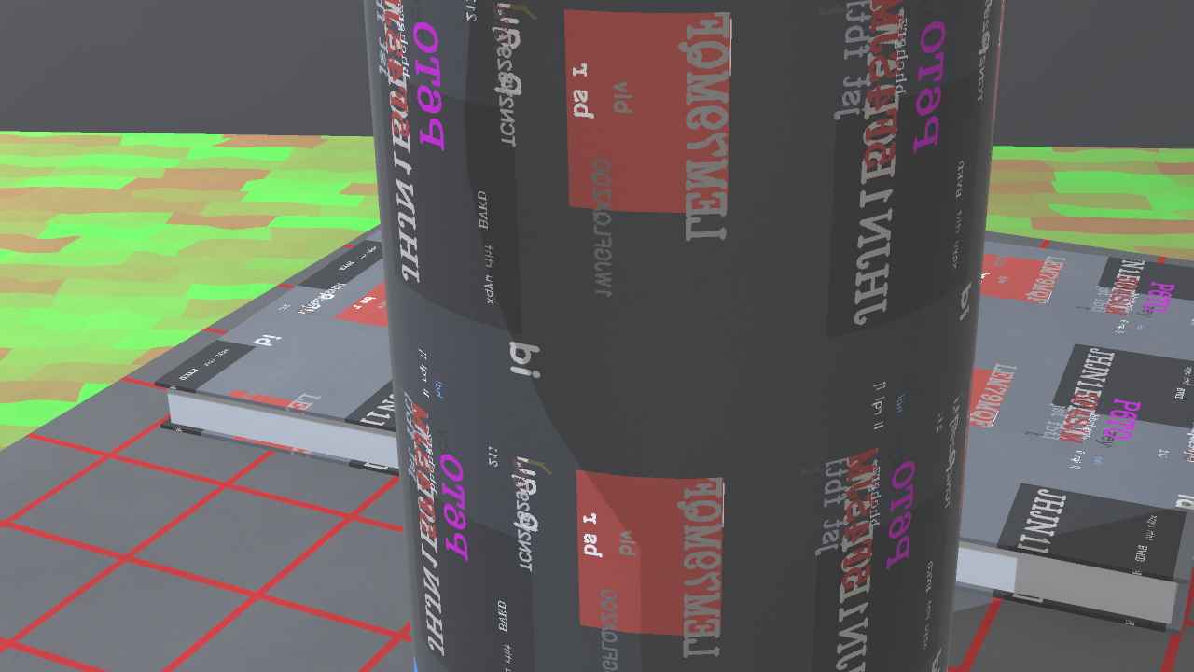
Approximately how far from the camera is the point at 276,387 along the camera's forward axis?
0.376m

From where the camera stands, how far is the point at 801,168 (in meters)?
0.174

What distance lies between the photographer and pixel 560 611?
0.199 metres

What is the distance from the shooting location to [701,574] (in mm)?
192

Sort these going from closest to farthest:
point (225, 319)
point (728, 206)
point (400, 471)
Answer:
1. point (728, 206)
2. point (400, 471)
3. point (225, 319)

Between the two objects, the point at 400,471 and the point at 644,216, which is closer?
the point at 644,216

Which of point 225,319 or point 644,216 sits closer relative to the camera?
point 644,216

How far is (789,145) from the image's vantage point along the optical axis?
0.565 ft

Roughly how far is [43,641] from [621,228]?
0.182 m

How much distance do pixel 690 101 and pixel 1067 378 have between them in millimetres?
228

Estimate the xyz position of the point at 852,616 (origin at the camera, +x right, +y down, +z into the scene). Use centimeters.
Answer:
(3.1, 3.4, 20.1)

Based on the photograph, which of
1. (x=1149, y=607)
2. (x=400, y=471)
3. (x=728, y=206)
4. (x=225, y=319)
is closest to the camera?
(x=728, y=206)

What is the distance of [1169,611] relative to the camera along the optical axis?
0.999 feet

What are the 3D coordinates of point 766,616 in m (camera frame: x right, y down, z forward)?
(0.020, 0.033, 0.196)

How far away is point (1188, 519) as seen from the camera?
0.318 metres

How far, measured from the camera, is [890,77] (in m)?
0.174

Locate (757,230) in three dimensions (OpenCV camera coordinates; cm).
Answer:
(1.7, -1.1, 17.5)

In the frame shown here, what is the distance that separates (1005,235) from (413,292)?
12.63 inches

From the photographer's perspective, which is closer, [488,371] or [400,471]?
[488,371]

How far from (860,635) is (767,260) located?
0.053m

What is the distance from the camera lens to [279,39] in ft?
2.544

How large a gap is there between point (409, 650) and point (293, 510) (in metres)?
0.058
